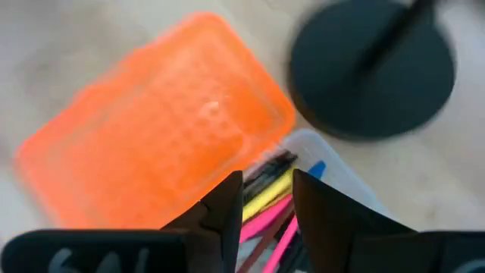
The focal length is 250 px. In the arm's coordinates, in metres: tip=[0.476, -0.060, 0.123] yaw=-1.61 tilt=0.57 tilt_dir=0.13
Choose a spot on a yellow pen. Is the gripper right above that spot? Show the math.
Yellow pen: pixel (282, 184)
Going straight down, the gripper lands at: (268, 183)
Gap right in the image ≈ 0.011 m
Gap up in the image ≈ -0.002 m
Image right, in the arm's axes = (cos(yaw), sin(yaw)) = (cos(-1.61), sin(-1.61)) = (-0.039, -0.999)
Image up, in the arm's axes = (-sin(yaw), cos(yaw)) = (0.999, -0.039)
Move = gap right × image right + gap up × image up = 0.011 × (-0.039, -0.999) + (-0.002) × (0.999, -0.039) = (-0.002, -0.011) m
Goal = tip + move = (0.476, -0.060) + (-0.002, -0.011) = (0.474, -0.071) m
Distance to move = √((-0.002)² + (-0.011)²) = 0.011 m
Lined up (within 0.02 m)? 0.011 < 0.02, so yes
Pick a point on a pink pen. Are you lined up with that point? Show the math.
Pink pen: pixel (256, 224)
Going straight down, the gripper lands at: (268, 183)
Gap right in the image ≈ -0.010 m
Gap up in the image ≈ -0.032 m
Image right, in the arm's axes = (cos(yaw), sin(yaw)) = (cos(-1.61), sin(-1.61)) = (-0.039, -0.999)
Image up, in the arm's axes = (-sin(yaw), cos(yaw)) = (0.999, -0.039)
Move = gap right × image right + gap up × image up = -0.010 × (-0.039, -0.999) + (-0.032) × (0.999, -0.039) = (-0.032, 0.011) m
Goal = tip + move = (0.476, -0.060) + (-0.032, 0.011) = (0.444, -0.049) m
Distance to move = √((-0.032)² + 0.011²) = 0.034 m
Lined up (within 0.02 m)? 0.034 ≥ 0.02, so no
